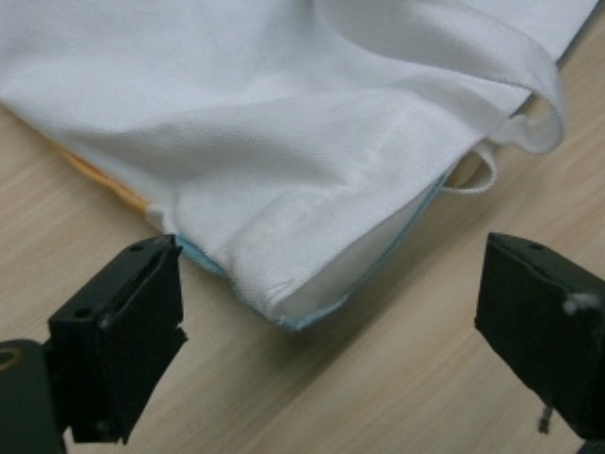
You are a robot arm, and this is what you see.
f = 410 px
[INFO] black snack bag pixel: Black snack bag not visible
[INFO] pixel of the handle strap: (x=503, y=57)
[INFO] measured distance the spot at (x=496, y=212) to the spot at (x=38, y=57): 21.4 cm
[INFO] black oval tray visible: No
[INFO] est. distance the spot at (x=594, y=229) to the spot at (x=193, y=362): 17.2 cm
